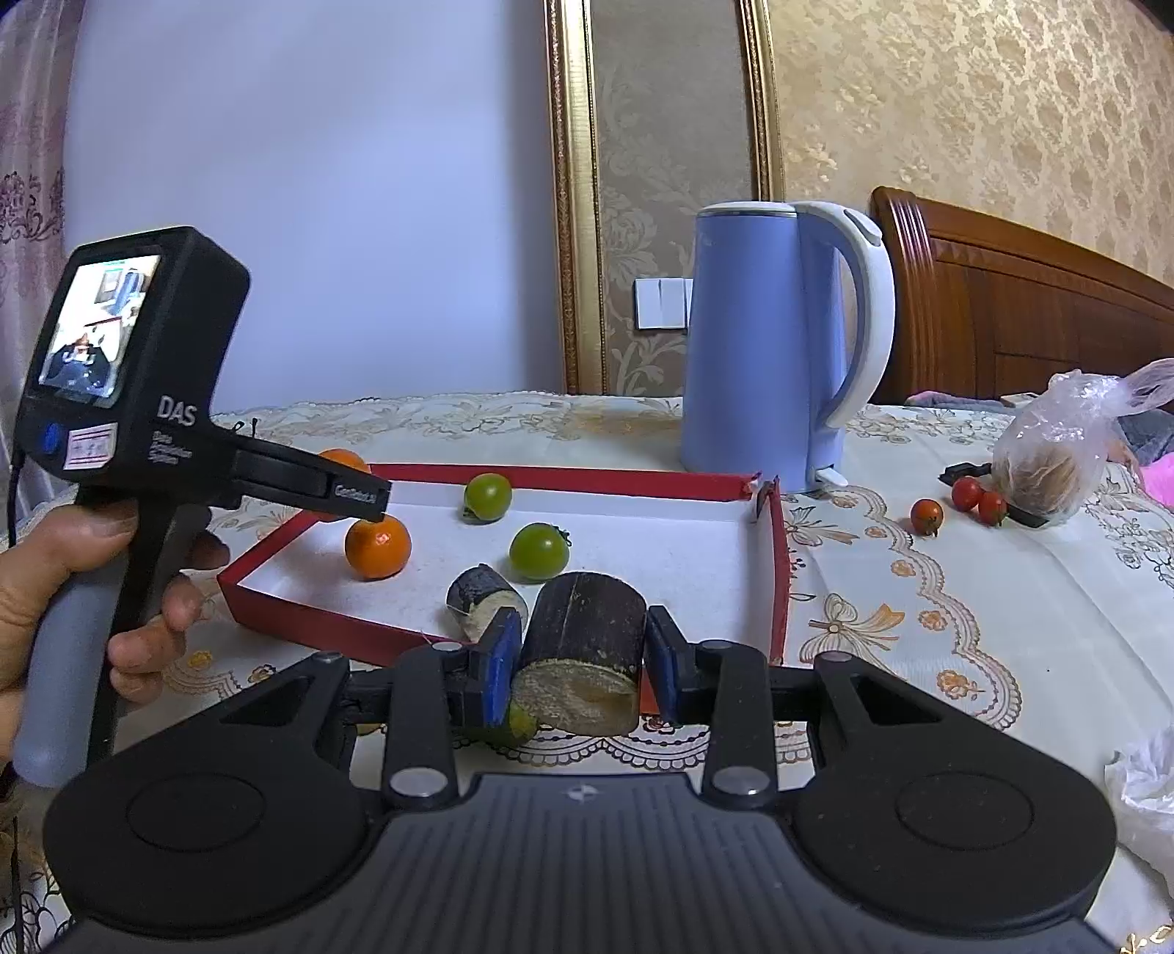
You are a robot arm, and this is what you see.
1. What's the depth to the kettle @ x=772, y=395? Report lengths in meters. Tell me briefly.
About 0.400 metres.
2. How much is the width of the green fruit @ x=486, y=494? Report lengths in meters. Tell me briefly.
Looks like 0.034 metres.
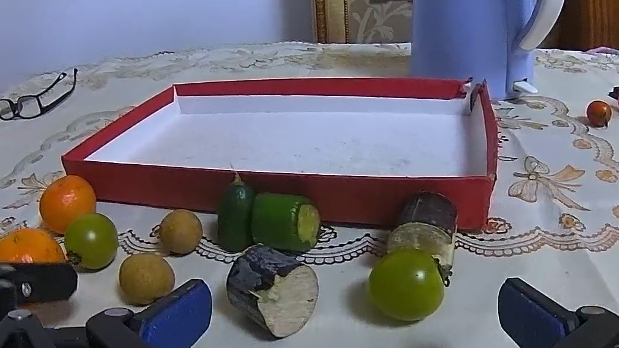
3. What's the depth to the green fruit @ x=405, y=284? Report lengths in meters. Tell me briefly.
About 0.190 metres.
